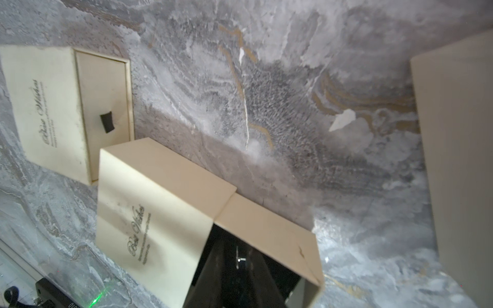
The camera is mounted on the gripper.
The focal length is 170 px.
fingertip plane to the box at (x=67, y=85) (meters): 0.043
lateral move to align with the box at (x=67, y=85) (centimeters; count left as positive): +10.0
